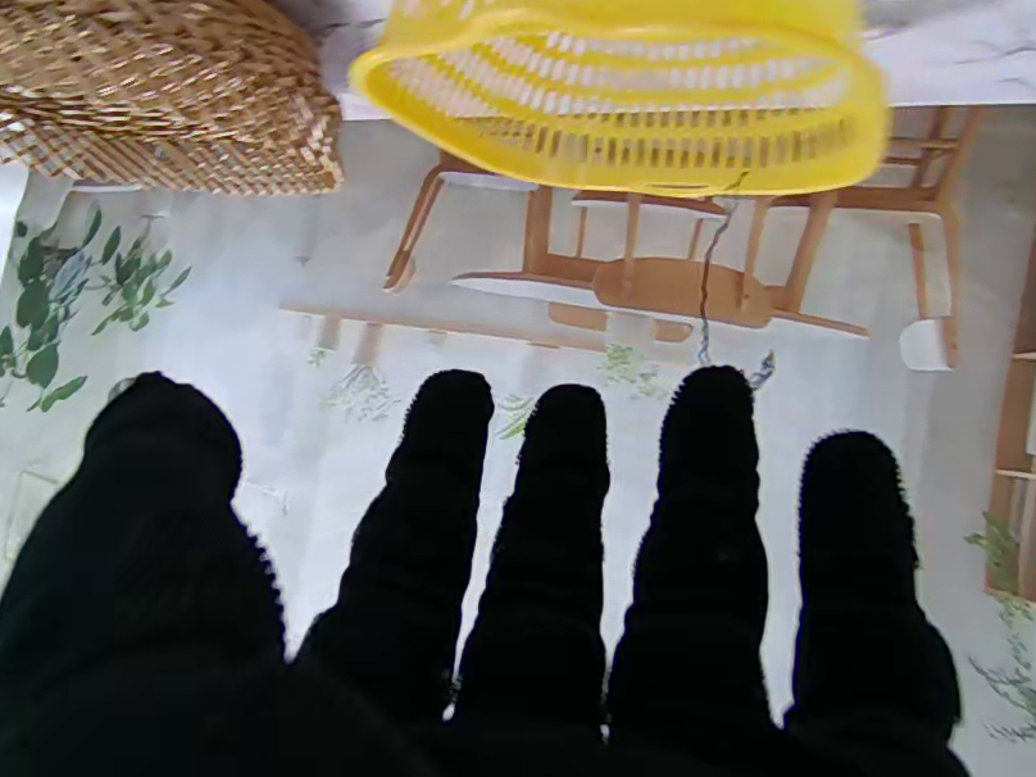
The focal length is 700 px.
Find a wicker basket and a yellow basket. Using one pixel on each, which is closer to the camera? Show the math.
Wicker basket: pixel (59, 54), depth: about 27.5 cm
Yellow basket: pixel (607, 28), depth: about 16.3 cm
Compare the depths: 16.3 < 27.5
Closer to the camera: yellow basket
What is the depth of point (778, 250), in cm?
70.2
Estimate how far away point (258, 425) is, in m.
0.842
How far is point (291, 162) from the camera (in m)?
0.462
